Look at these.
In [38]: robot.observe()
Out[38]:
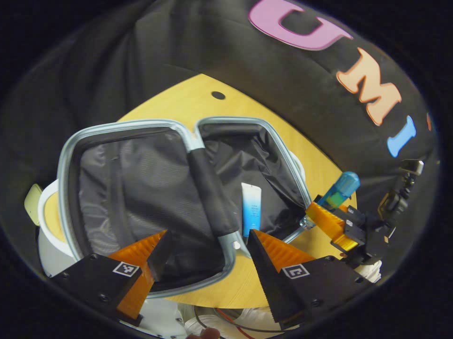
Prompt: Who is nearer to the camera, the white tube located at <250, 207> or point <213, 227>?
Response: point <213, 227>

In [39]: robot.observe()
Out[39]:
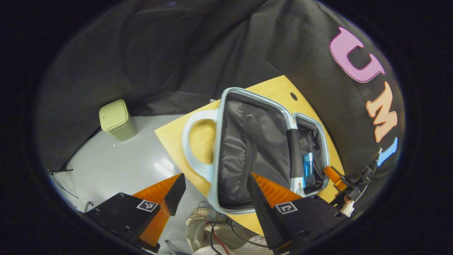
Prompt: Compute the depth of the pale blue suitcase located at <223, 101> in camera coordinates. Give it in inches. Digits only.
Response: 10.3

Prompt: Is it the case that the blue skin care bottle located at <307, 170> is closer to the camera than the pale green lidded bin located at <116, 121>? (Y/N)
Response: Y.

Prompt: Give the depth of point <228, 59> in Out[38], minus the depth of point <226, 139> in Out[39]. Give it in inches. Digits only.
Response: 7.3

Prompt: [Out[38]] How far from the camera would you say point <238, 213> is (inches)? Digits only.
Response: 11.4

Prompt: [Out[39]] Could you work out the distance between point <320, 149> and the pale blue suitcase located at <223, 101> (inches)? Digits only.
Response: 17.9

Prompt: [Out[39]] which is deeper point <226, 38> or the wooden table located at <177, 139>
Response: point <226, 38>

